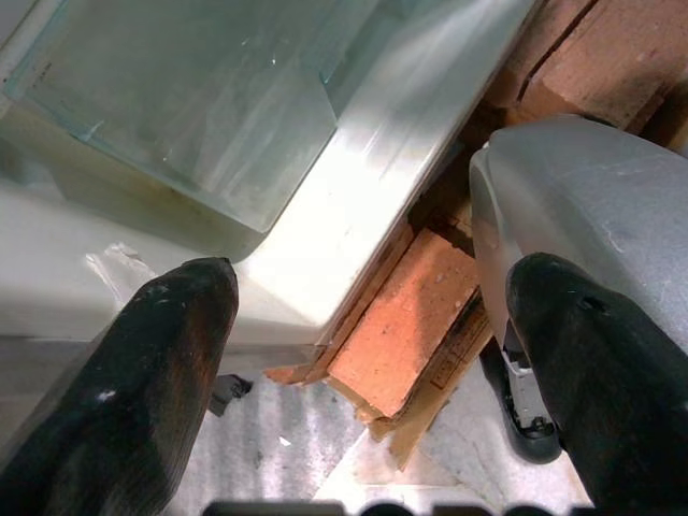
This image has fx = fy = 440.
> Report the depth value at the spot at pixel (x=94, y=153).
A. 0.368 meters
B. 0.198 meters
B.
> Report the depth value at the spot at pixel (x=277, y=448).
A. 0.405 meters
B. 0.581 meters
B.
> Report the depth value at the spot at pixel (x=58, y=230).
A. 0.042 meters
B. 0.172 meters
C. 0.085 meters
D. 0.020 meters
B.
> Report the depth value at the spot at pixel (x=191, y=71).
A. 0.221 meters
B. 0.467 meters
A.
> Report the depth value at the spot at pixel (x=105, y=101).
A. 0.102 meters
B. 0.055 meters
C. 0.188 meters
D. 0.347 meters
C.
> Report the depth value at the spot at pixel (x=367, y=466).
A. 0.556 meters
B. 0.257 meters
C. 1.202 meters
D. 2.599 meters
A.
